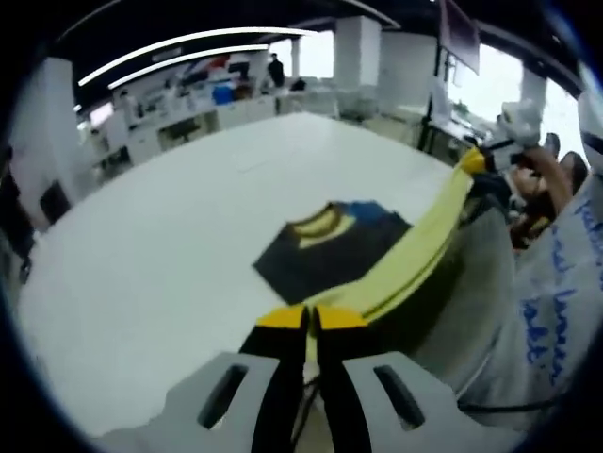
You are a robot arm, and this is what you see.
Question: Distance of the T-shirt @ x=325, y=250 from the lens?
A) 213mm
B) 382mm
Answer: B

Question: Distance of the white table @ x=188, y=216 from the lens?
A) 2101mm
B) 4485mm
C) 984mm
D) 461mm
Answer: D

Question: Distance of the point at x=366, y=99 from the lens?
A) 2994mm
B) 1412mm
Answer: A

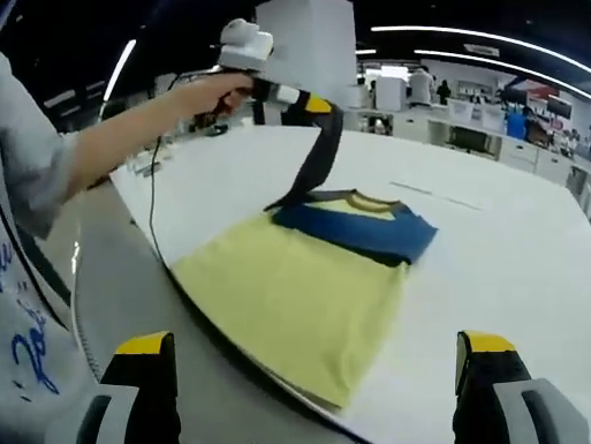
Question: Distance of the garment @ x=297, y=292 from the lens?
A) 624mm
B) 103mm
C) 187mm
D) 342mm
Answer: D

Question: Distance of the white table @ x=505, y=286 from the lens?
A) 276mm
B) 455mm
C) 750mm
D) 1235mm
Answer: A

Question: Distance of the point at x=244, y=382 from the lens?
A) 232mm
B) 488mm
Answer: A

